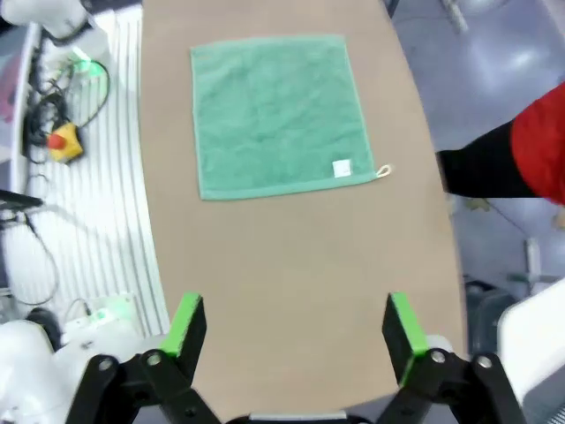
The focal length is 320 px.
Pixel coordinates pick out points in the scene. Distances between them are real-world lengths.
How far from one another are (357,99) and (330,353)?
515mm

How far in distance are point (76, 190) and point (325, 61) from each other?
0.68m

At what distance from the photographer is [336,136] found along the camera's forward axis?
0.61 metres

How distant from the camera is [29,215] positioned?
2.216 feet

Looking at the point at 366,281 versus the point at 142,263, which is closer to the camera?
the point at 366,281

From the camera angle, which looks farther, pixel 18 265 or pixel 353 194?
pixel 18 265

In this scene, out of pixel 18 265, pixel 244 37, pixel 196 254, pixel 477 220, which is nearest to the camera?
pixel 196 254

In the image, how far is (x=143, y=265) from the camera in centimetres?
69.4

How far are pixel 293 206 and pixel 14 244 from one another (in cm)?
77.7

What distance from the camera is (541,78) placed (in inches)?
68.65

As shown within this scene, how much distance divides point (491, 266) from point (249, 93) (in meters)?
1.68

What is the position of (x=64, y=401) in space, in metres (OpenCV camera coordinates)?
(-0.324, 0.267, 0.335)

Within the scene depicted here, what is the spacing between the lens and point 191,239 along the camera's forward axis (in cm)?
57.2

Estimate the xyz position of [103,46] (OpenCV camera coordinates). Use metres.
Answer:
(-0.506, -0.487, 0.702)

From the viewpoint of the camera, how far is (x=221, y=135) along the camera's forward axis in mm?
593

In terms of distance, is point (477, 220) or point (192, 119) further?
point (477, 220)

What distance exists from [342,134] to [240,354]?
0.47m

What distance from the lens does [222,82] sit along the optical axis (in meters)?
0.60

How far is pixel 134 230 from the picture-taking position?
0.70 meters

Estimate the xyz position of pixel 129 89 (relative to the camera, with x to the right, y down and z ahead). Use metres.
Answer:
(-0.406, -0.342, 0.723)

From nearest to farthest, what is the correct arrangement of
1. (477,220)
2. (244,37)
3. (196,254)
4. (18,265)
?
(196,254) < (244,37) < (18,265) < (477,220)

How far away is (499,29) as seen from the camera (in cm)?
175.0

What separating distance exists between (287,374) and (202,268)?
25.8cm
